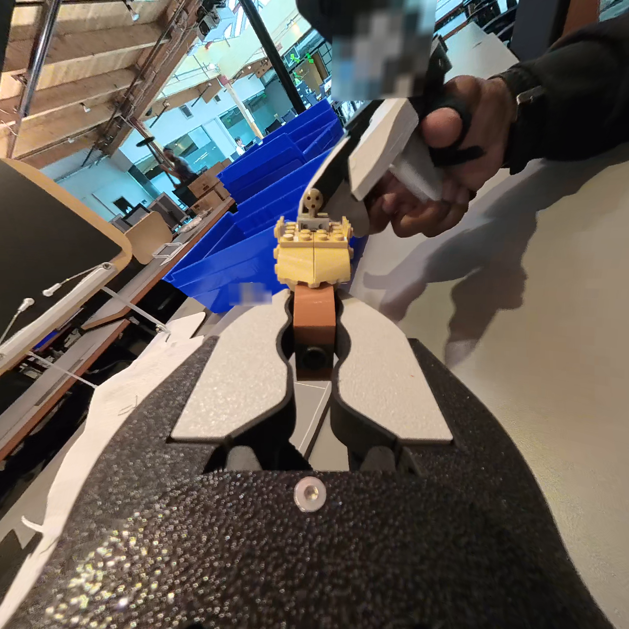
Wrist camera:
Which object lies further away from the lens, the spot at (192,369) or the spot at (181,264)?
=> the spot at (181,264)
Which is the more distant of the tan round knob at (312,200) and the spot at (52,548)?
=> the spot at (52,548)
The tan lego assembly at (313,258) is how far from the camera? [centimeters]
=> 11.6 centimetres
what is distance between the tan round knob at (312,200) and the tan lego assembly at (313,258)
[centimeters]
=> 3.6 centimetres
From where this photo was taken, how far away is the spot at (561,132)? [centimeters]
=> 20.9 centimetres
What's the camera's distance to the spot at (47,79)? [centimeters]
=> 407.9 centimetres
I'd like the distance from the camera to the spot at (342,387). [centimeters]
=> 7.5 centimetres
